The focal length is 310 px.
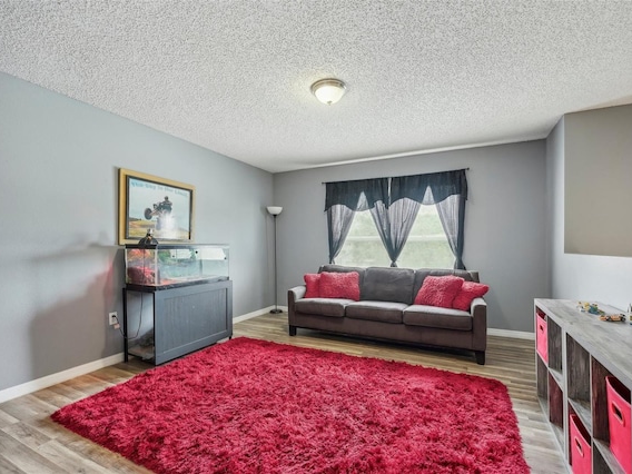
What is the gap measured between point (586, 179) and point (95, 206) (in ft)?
15.4

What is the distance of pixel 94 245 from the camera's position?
9.81 feet

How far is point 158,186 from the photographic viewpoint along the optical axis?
11.7 feet

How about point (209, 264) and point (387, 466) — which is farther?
point (209, 264)

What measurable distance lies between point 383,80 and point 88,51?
6.85 feet

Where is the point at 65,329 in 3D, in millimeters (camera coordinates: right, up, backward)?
(-2179, -808, -2758)

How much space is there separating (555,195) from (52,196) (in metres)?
4.91

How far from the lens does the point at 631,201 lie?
9.06ft

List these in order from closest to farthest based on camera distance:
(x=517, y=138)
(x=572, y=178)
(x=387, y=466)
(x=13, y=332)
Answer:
(x=387, y=466) < (x=13, y=332) < (x=572, y=178) < (x=517, y=138)

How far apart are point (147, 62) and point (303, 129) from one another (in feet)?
5.44

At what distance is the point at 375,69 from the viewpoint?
2.28 m

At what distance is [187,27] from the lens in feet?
6.13

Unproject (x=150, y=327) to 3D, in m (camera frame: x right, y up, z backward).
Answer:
(-1.66, -0.92, -3.18)

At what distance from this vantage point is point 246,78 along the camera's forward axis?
2.43 m

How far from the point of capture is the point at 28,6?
5.66 ft

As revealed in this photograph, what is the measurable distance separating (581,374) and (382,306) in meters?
2.04

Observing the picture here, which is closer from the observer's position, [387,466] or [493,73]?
[387,466]

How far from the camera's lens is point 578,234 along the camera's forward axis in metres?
2.96

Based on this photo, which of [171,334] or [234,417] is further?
[171,334]

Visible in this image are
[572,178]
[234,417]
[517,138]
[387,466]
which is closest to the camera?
[387,466]

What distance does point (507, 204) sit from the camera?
12.8 feet

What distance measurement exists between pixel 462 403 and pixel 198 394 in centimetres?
196

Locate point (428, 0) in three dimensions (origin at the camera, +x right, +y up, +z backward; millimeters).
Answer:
(602, 1256, -1632)
